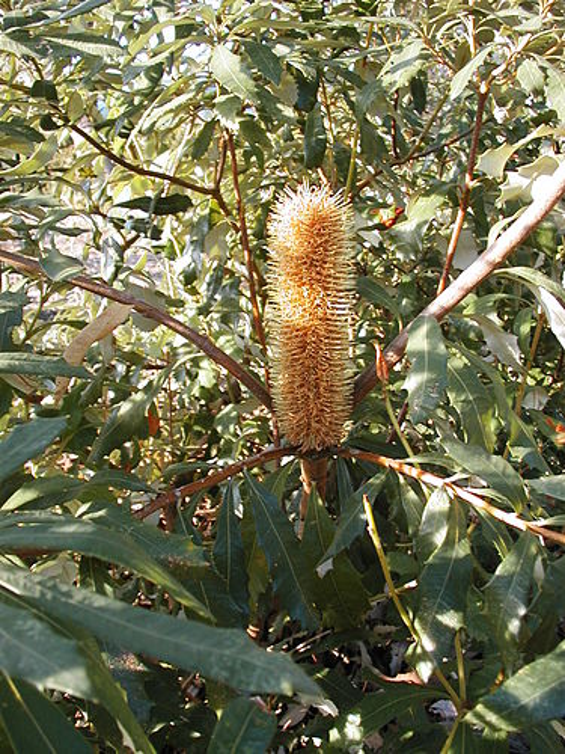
How long is the woody cone seen at [311, 320] from one end to the other? Answer in centimetres. Digits only.
20.2
Does the woody cone seen at [311, 320] stretch wider than 8 cm? True or false?
false
Looking at this photo, is the reddish-brown stem seen at [250, 270] or the thin twig seen at [398, 599] farther from where the picture was taken?
reddish-brown stem
Tell which is farther away: the woody cone seen at [311, 320] or the green leaf seen at [445, 591].
woody cone
